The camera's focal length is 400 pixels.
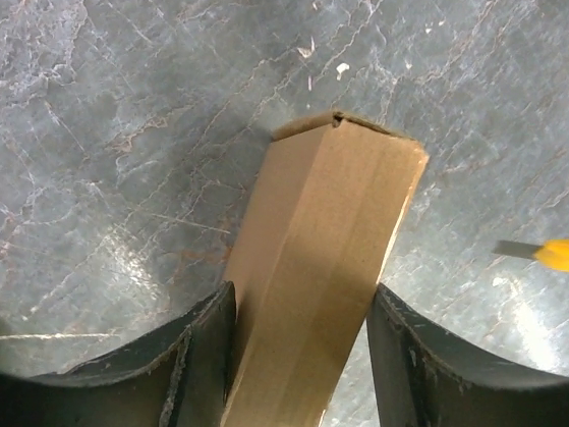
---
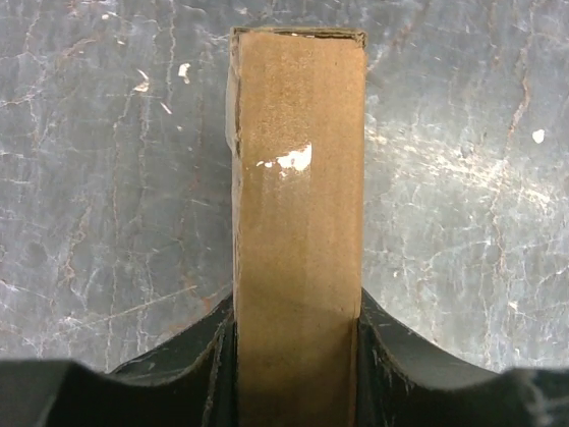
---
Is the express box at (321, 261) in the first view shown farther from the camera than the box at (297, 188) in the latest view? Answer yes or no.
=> yes
